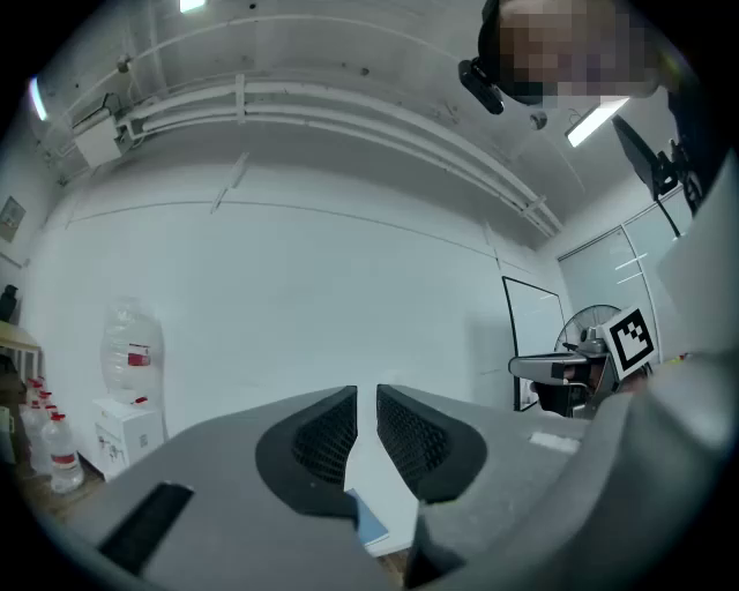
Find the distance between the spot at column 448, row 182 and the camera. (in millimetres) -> approximately 1944 mm
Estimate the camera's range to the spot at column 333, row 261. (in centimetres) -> approximately 106.5 cm
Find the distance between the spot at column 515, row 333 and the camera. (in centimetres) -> approximately 94.0 cm
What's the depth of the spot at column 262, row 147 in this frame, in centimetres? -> approximately 125.4 cm
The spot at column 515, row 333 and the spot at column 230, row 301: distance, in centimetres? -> approximately 173.7 cm
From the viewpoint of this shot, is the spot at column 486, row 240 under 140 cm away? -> no
